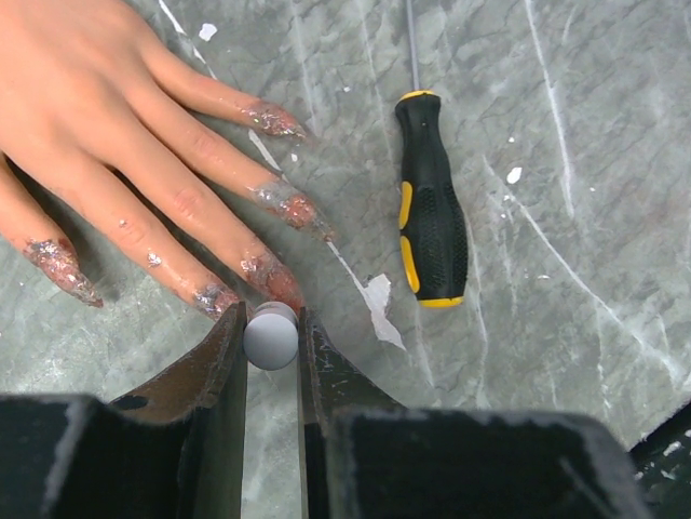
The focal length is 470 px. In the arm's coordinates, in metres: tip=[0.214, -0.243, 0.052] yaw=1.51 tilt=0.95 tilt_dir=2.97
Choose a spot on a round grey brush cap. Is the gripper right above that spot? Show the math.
Round grey brush cap: at (270, 334)
Going straight down, the gripper lands at: (277, 317)
Offset right in the picture ≈ -0.005 m
Offset up in the picture ≈ -0.003 m
Picture right, in the arm's axes = (cos(yaw), sin(yaw)) = (cos(1.51), sin(1.51)) = (0.061, 0.998)
Picture up, in the arm's axes = (-sin(yaw), cos(yaw)) = (-0.998, 0.061)
Move = offset right × picture right + offset up × picture up = -0.005 × (0.061, 0.998) + (-0.003) × (-0.998, 0.061) = (0.003, -0.005) m
Goal = tip + move = (0.214, -0.243) + (0.003, -0.005) = (0.217, -0.248) m
Length of the move = √(0.003² + (-0.005)²) = 0.006 m
Lined up (within 0.02 m)? 0.006 < 0.02, so yes
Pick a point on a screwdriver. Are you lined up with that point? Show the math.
Screwdriver: at (433, 227)
Going straight down, the gripper lands at: (277, 317)
Offset right in the picture ≈ 0.059 m
Offset up in the picture ≈ 0.033 m
Picture right, in the arm's axes = (cos(yaw), sin(yaw)) = (cos(1.51), sin(1.51)) = (0.061, 0.998)
Picture up, in the arm's axes = (-sin(yaw), cos(yaw)) = (-0.998, 0.061)
Move = offset right × picture right + offset up × picture up = 0.059 × (0.061, 0.998) + 0.033 × (-0.998, 0.061) = (-0.029, 0.061) m
Goal = tip + move = (0.214, -0.243) + (-0.029, 0.061) = (0.185, -0.182) m
Length of the move = √((-0.029)² + 0.061²) = 0.068 m
Lined up (within 0.02 m)? 0.068 ≥ 0.02, so no
